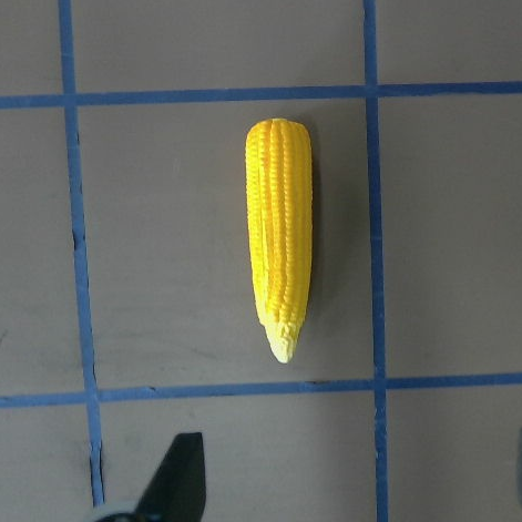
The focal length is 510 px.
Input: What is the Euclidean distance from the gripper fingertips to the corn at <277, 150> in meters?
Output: ~0.255 m
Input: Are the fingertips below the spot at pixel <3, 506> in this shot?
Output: no
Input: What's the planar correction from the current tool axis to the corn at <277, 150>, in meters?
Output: left 0.041 m; up 0.113 m
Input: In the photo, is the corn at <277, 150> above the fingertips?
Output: yes
